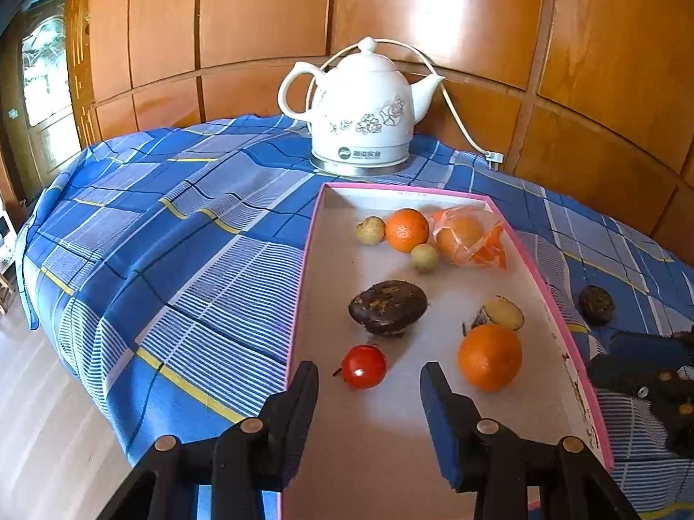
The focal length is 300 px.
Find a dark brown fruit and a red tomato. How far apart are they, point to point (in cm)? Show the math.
Dark brown fruit: pixel (390, 305), depth: about 18.3 cm
Red tomato: pixel (363, 367), depth: about 16.1 cm
Offset in the image plane: about 3.7 cm
Depth offset = 18.3 - 16.1 = 2.2 cm
Straight-line distance = sqrt(offset in the image plane^2 + depth offset^2) = sqrt(3.7^2 + 2.2^2) = 4.3 cm
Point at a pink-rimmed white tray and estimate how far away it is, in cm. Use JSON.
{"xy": [369, 478], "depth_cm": 13.6}
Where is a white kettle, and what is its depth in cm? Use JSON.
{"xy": [366, 109], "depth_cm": 32.4}
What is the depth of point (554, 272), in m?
0.28
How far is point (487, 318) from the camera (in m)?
0.19
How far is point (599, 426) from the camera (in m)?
0.13
